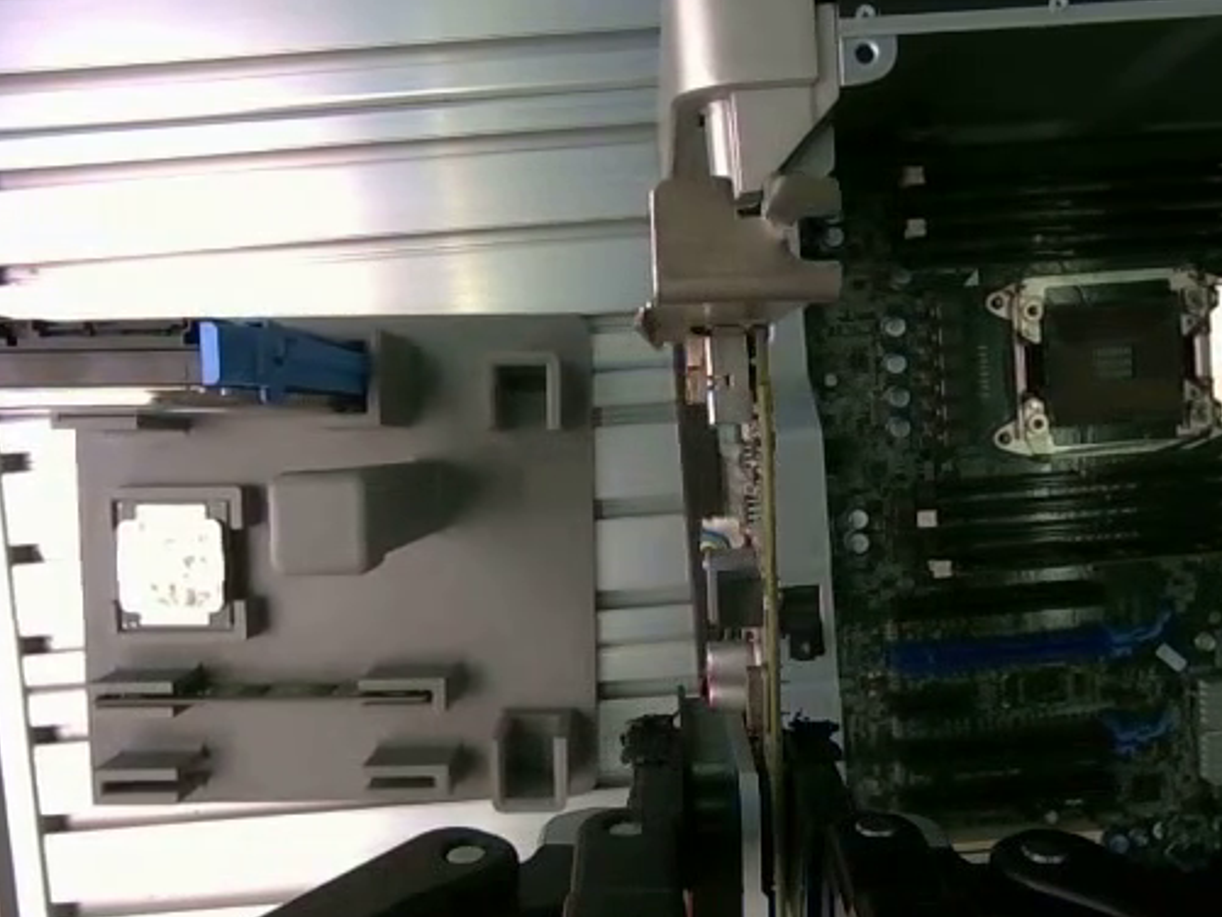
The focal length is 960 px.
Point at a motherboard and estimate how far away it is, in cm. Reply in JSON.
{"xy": [1135, 413], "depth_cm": 39.6}
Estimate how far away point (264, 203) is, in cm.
40.7
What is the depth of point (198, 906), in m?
0.42
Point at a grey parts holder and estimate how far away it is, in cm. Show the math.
Location: (350, 615)
Edge pixels: (85, 572), (594, 560)
Apparent size = sqrt((594 - 85)**2 + (572 - 560)**2) = 509 px
Physical size ~ 21.7 cm
Distance from the camera = focal length * physical size / apparent size = 960 * 21.7 / 509 = 40.9 cm
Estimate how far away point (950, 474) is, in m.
0.40
